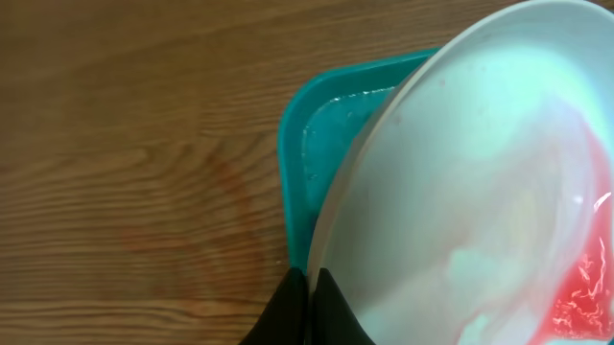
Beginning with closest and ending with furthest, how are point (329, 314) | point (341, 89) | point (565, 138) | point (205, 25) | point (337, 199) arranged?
point (329, 314), point (337, 199), point (565, 138), point (341, 89), point (205, 25)

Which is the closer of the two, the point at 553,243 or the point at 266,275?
the point at 553,243

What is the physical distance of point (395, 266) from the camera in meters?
0.100

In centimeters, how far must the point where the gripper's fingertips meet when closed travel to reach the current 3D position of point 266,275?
14.1

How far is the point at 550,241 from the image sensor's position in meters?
0.125

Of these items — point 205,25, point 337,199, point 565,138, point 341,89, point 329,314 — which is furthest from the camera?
point 205,25

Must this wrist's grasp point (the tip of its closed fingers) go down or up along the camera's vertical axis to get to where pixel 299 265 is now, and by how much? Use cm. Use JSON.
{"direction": "down", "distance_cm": 3.0}

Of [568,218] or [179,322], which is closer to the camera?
[568,218]

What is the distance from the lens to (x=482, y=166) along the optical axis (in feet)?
0.343

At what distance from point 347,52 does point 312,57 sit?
1.04 inches

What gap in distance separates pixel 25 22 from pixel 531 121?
1.368 feet

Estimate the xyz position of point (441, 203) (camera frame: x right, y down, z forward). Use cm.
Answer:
(4.3, 1.0, 10.2)

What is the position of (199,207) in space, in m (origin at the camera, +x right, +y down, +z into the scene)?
(-0.086, 0.026, 0.243)

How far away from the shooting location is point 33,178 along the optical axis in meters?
0.281

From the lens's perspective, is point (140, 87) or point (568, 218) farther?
point (140, 87)

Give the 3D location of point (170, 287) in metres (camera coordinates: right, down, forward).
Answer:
(-0.109, 0.089, 0.243)

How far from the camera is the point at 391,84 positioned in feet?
0.698

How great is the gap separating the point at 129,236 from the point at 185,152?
0.085 metres

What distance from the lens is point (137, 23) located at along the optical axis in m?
0.268

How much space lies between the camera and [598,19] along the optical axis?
98mm

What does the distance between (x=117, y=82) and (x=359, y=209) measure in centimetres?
26.8

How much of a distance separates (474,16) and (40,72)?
37.1 centimetres

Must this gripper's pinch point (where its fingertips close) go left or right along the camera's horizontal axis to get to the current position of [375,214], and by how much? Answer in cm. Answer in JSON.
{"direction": "right", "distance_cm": 2.1}

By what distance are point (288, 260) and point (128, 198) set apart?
14.6cm

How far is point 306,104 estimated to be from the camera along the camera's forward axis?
0.219 meters

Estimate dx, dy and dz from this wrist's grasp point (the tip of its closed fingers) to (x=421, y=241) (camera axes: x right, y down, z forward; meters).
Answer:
(0.037, -0.011, 0.006)

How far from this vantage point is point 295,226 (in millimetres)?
215
